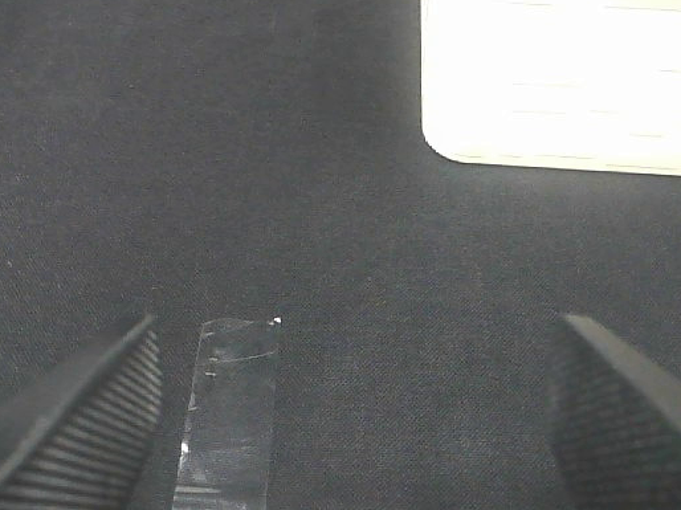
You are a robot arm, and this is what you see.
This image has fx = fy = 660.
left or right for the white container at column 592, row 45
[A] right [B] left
A
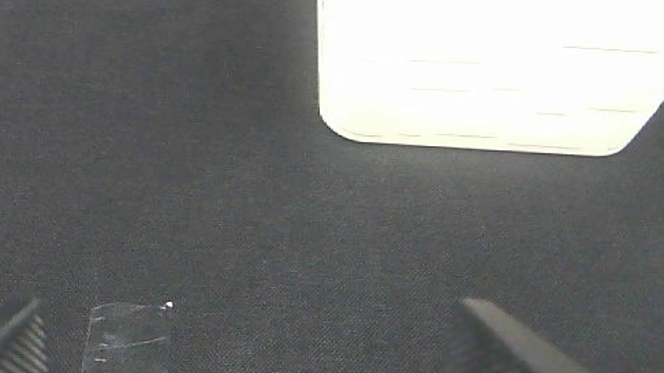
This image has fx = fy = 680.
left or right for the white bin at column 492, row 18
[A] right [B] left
A
